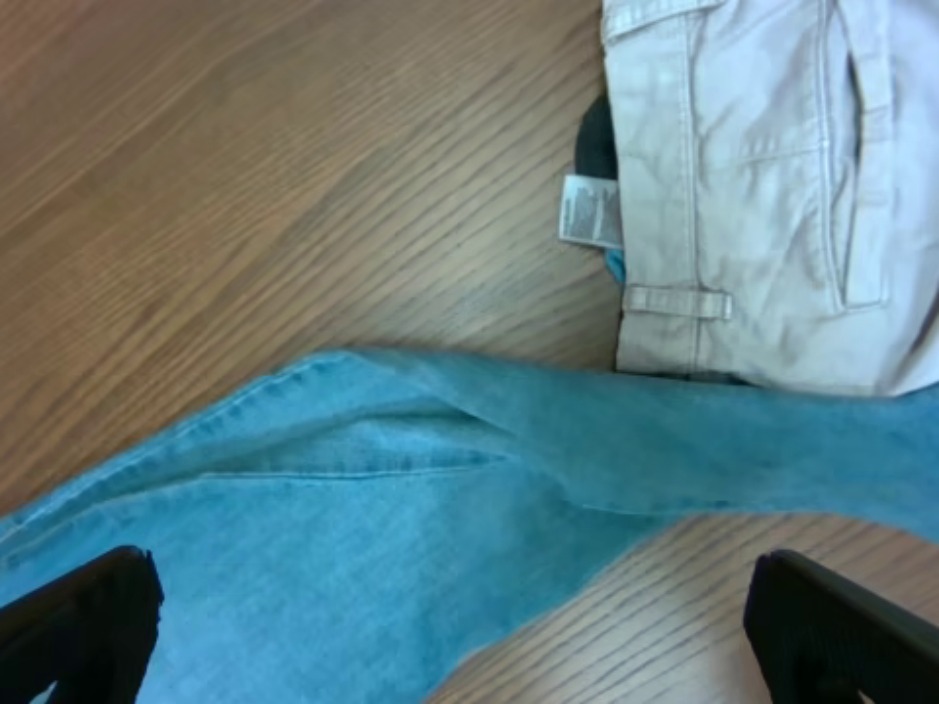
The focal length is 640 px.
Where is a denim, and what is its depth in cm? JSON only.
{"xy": [394, 499], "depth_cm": 39.4}
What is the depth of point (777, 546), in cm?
36.6
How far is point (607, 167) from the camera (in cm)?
34.3
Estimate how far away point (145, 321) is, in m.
0.410
